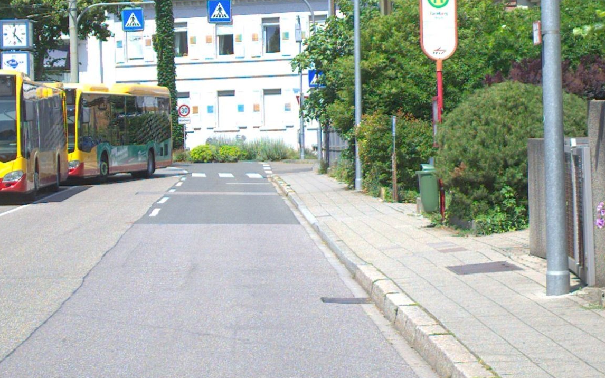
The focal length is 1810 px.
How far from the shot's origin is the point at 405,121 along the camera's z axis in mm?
38640

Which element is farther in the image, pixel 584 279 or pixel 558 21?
pixel 558 21

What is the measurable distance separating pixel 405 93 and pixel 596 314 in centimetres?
2788

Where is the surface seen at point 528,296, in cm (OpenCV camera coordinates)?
(198, 93, 1594)

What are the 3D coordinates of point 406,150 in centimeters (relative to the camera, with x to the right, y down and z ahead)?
(219, -81, 3836)

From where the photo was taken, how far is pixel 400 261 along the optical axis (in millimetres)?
21257

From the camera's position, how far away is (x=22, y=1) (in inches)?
2789

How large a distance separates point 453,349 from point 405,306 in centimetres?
362

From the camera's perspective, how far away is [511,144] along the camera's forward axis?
24.4m

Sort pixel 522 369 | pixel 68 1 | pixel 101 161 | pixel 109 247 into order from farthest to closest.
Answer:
pixel 68 1
pixel 101 161
pixel 109 247
pixel 522 369

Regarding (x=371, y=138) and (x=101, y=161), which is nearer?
(x=371, y=138)

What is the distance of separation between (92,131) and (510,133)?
30087 millimetres

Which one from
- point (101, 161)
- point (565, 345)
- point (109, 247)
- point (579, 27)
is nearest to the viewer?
point (565, 345)

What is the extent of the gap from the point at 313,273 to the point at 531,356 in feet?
30.2

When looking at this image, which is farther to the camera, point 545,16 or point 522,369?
point 545,16

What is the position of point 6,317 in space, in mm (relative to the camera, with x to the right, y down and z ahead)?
(-2644, 1134, 16070)

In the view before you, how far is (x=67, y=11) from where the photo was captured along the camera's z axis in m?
70.5

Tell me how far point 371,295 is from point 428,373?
6.45 metres

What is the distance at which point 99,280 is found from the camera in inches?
790

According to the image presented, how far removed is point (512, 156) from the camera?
952 inches

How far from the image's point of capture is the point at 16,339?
14.3 metres

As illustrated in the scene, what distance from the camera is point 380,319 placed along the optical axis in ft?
53.4

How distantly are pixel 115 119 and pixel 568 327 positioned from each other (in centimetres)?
4566
